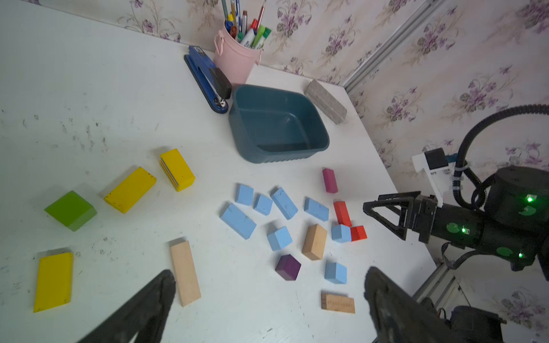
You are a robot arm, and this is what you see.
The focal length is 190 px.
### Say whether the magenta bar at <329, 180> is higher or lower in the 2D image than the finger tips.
Higher

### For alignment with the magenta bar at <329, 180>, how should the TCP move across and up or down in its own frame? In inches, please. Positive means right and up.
(6.0, -6.6)

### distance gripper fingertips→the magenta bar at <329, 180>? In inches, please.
17.3

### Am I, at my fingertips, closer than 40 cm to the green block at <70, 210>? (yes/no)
Yes

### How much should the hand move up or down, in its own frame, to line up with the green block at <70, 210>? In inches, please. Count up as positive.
-2.1

